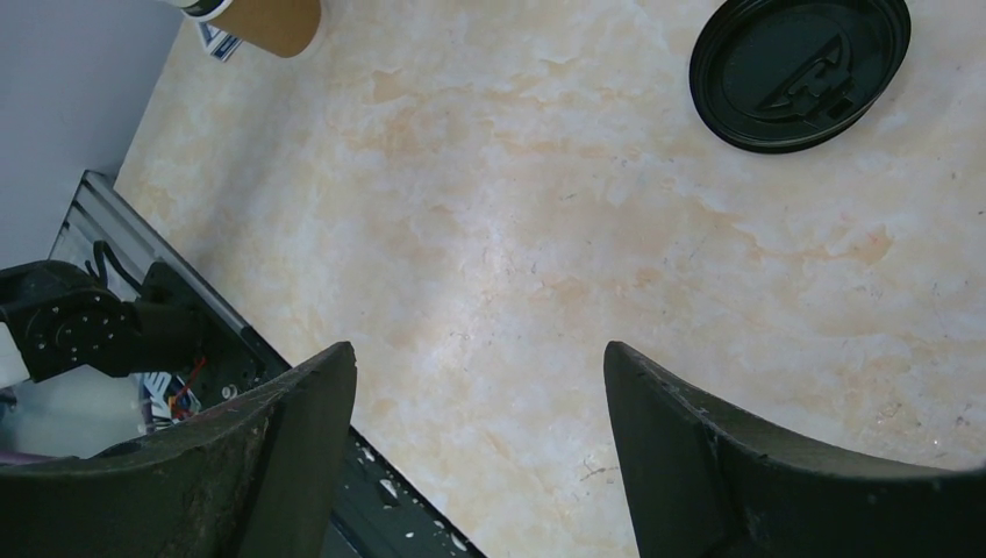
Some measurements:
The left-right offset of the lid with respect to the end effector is 16.1 centimetres right.
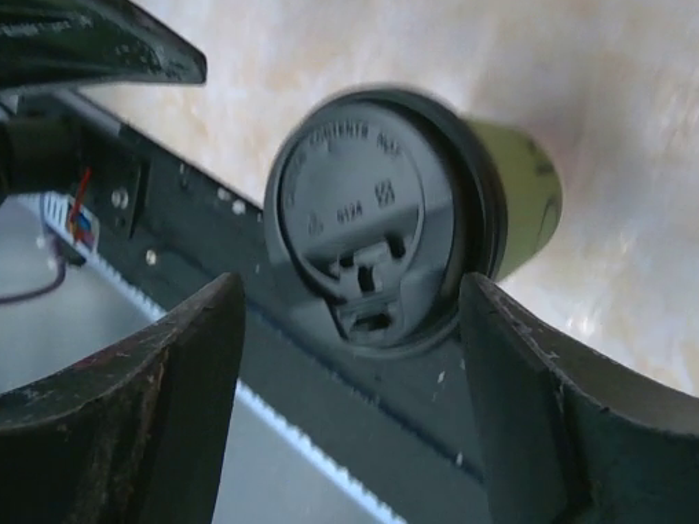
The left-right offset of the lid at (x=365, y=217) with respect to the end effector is 0.3 centimetres right.
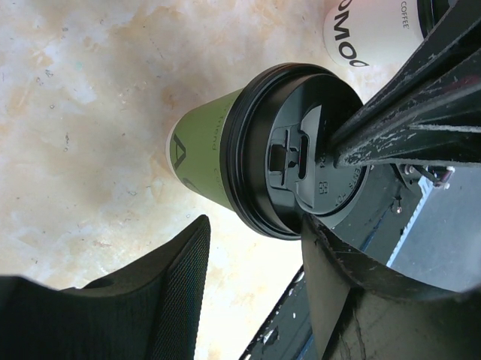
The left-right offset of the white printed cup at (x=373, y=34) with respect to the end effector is 10.1 centimetres right.
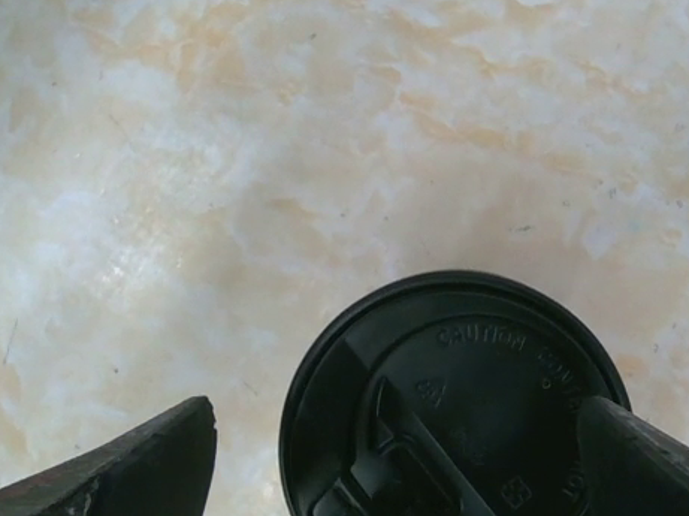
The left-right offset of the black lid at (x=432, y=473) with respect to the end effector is 0.8 centimetres right.
